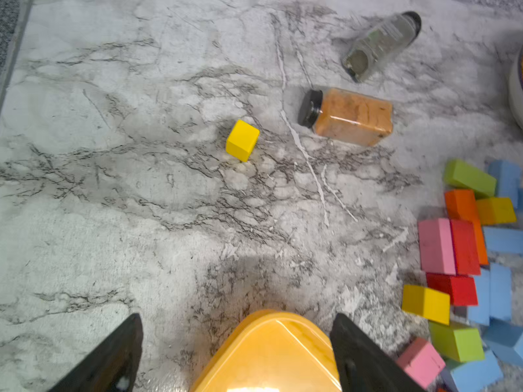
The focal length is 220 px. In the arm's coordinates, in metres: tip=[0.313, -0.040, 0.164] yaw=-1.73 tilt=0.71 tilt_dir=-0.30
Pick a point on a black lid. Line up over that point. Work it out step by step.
Black lid: at (312, 101)
Going straight down, the gripper lands at: (217, 281)
Offset right in the picture ≈ 0.107 m
Offset up in the picture ≈ 0.189 m
Picture right, in the arm's axes = (cos(yaw), sin(yaw)) = (cos(-1.73), sin(-1.73)) = (-0.159, -0.987)
Picture up, in the arm's axes = (-sin(yaw), cos(yaw)) = (0.987, -0.159)
Move = offset right · picture right + offset up · picture up = 0.107 · (-0.159, -0.987) + 0.189 · (0.987, -0.159) = (0.170, -0.136) m
Goal = tip + move = (0.313, -0.040) + (0.170, -0.136) = (0.483, -0.176) m
Length of the move = √(0.170² + (-0.136)²) = 0.218 m
Lined up before the move (within 0.02 m)? 0.218 ≥ 0.02, so no
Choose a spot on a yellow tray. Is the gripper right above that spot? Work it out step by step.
Yellow tray: at (275, 355)
Going straight down, the gripper lands at: (217, 281)
Offset right in the picture ≈ 0.062 m
Offset up in the picture ≈ -0.071 m
Picture right, in the arm's axes = (cos(yaw), sin(yaw)) = (cos(-1.73), sin(-1.73)) = (-0.159, -0.987)
Picture up, in the arm's axes = (-sin(yaw), cos(yaw)) = (0.987, -0.159)
Move = offset right · picture right + offset up · picture up = 0.062 · (-0.159, -0.987) + (-0.071) · (0.987, -0.159) = (-0.080, -0.050) m
Goal = tip + move = (0.313, -0.040) + (-0.080, -0.050) = (0.233, -0.090) m
Length of the move = √((-0.080)² + (-0.050)²) = 0.094 m
Lined up (within 0.02 m)? 0.094 ≥ 0.02, so no
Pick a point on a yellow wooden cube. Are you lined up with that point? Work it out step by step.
Yellow wooden cube: at (491, 217)
Going straight down, the gripper lands at: (217, 281)
Offset right in the picture ≈ 0.331 m
Offset up in the picture ≈ 0.067 m
Picture right, in the arm's axes = (cos(yaw), sin(yaw)) = (cos(-1.73), sin(-1.73)) = (-0.159, -0.987)
Picture up, in the arm's axes = (-sin(yaw), cos(yaw)) = (0.987, -0.159)
Move = offset right · picture right + offset up · picture up = 0.331 · (-0.159, -0.987) + 0.067 · (0.987, -0.159) = (0.014, -0.337) m
Goal = tip + move = (0.313, -0.040) + (0.014, -0.337) = (0.327, -0.377) m
Length of the move = √(0.014² + (-0.337)²) = 0.337 m
Lined up (within 0.02 m)? 0.337 ≥ 0.02, so no
